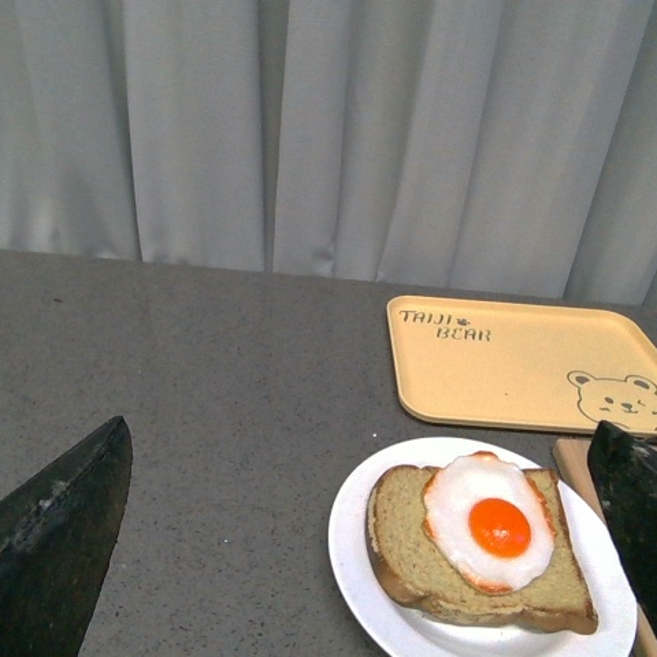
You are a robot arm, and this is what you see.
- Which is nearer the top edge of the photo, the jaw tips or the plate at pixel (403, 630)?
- The jaw tips are nearer the top of the photo than the plate at pixel (403, 630).
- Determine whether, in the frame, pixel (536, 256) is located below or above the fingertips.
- In the frame, pixel (536, 256) is above the fingertips.
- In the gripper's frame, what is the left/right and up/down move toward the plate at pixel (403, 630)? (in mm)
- Move the gripper 48 millimeters right and 247 millimeters down.
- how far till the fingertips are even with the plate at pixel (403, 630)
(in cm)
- 11.4 centimeters.
